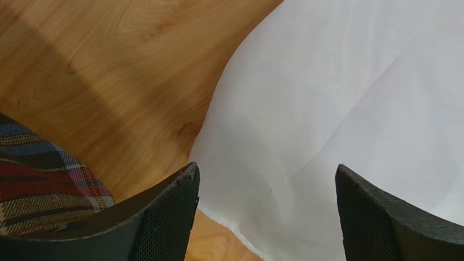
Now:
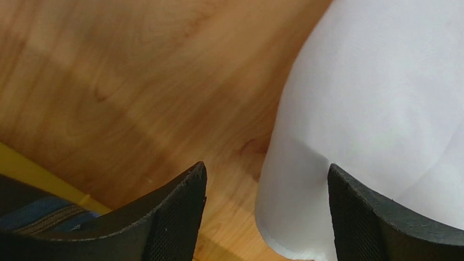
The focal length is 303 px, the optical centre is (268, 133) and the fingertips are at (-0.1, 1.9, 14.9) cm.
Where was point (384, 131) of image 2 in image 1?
[289, 125]
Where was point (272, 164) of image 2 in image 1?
[201, 146]
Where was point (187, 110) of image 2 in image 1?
[142, 92]
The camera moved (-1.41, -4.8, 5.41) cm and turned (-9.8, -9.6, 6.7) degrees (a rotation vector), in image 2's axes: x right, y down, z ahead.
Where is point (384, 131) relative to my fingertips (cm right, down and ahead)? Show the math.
In image 1: (289, 125)
Lens distortion: small
With the camera's turn undone = (289, 125) rotated by (9.8, 9.6, -6.7) degrees = (338, 66)
Disparity in y = 66 − 131 = -65 px
Pixels from centre = 66 − 133 = -67 px
Depth = (focal length × move down − pixels from centre × move ahead) ÷ disparity = (303 × (-4.8) − (-67) × 5.41) ÷ (-65) = (-1454.4 − (-362.47)) ÷ (-65) = -1091.93 ÷ (-65) = 16.8 cm
Right of the camera = (x − centre x) × depth ÷ focal length = (384 − 268) × 16.8 ÷ 303 = 6.4 cm
Down from the camera = (y − centre y) × depth ÷ focal length = (131 − 133) × 16.8 ÷ 303 = -0.1 cm
Offset = (right, down, depth) − fingertips = (6.4, -0.1, 16.8) − (-0.1, 1.9, 14.9) = (6.5, -2.0, 1.9) cm
Between the fingers? no
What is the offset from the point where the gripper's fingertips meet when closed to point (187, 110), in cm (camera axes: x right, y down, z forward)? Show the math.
In image 1: (142, 92)
Lens distortion: small
With the camera's turn undone = (142, 92) rotated by (9.8, 9.6, -6.7) degrees = (188, 53)
Disparity in y = 53 − 110 = -57 px
Pixels from centre = 53 − 133 = -80 px
Depth = (focal length × move down − pixels from centre × move ahead) ÷ disparity = (303 × (-4.8) − (-80) × 5.41) ÷ (-57) = (-1454.4 − (-432.8)) ÷ (-57) = -1021.6 ÷ (-57) = 17.9 cm
Right of the camera = (x − centre x) × depth ÷ focal length = (187 − 268) × 17.9 ÷ 303 = -4.8 cm
Down from the camera = (y − centre y) × depth ÷ focal length = (110 − 133) × 17.9 ÷ 303 = -1.4 cm
Offset = (right, down, depth) − fingertips = (-4.8, -1.4, 17.9) − (-0.1, 1.9, 14.9) = (-4.7, -3.3, 3.0) cm
Between the fingers? no
